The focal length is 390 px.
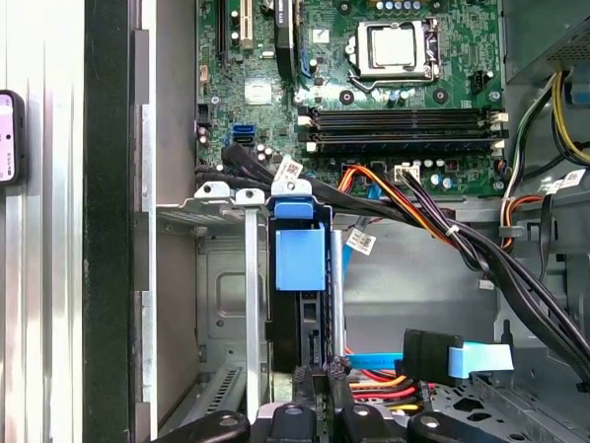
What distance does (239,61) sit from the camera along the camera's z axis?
314 millimetres

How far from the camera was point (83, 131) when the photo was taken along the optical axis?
154 mm

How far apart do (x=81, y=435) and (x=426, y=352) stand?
0.433 feet

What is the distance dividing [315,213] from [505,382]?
24.3cm

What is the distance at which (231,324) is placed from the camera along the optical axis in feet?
1.03

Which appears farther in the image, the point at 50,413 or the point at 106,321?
the point at 50,413

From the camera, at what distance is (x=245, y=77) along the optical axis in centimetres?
31.5

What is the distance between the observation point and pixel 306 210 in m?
0.16

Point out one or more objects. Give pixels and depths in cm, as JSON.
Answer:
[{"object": "processor", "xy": [394, 44], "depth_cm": 31.2}, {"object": "disk", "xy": [300, 288], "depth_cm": 16.4}]

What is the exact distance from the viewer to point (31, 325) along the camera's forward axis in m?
0.32

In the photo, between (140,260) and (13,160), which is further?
(13,160)

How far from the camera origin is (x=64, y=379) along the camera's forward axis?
31.8 centimetres

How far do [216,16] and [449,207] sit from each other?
244mm

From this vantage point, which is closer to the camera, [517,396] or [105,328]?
[105,328]

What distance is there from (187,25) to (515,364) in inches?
14.32

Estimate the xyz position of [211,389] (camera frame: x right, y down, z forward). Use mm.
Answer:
(-56, 113, 258)

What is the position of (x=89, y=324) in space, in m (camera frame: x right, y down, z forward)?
(-0.079, 0.039, 0.148)

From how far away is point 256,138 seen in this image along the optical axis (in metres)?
0.31
